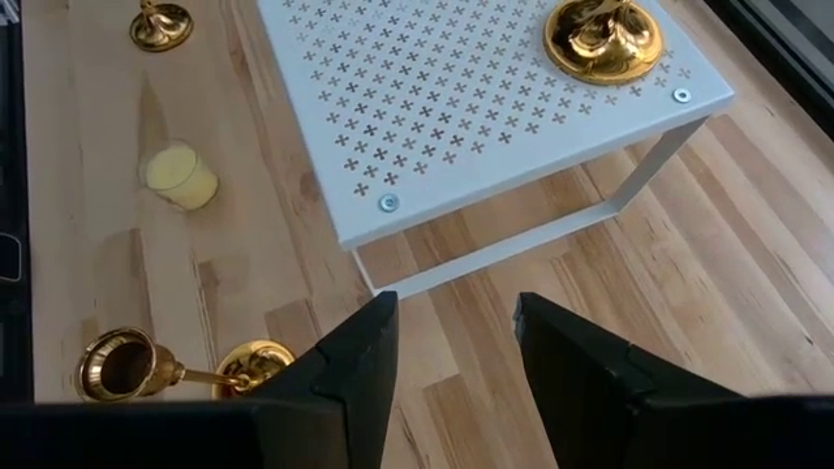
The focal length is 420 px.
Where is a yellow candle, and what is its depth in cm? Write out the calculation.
Position in the image: (180, 177)
Edges: (163, 196), (199, 159)
Apparent size = sqrt((199 - 163)**2 + (196 - 159)**2) = 52 px
Physical size ~ 4.3 cm
Depth = focal length * physical size / apparent size = 420 * 4.3 / 52 = 34.7 cm
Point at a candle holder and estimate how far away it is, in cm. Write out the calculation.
Position in the image: (163, 24)
Edges: (132, 22), (191, 33)
Apparent size = sqrt((191 - 132)**2 + (33 - 22)**2) = 60 px
Physical size ~ 6.6 cm
Depth = focal length * physical size / apparent size = 420 * 6.6 / 60 = 46.2 cm
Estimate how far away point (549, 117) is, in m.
0.227
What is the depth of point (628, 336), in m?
0.333
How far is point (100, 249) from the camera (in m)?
0.375
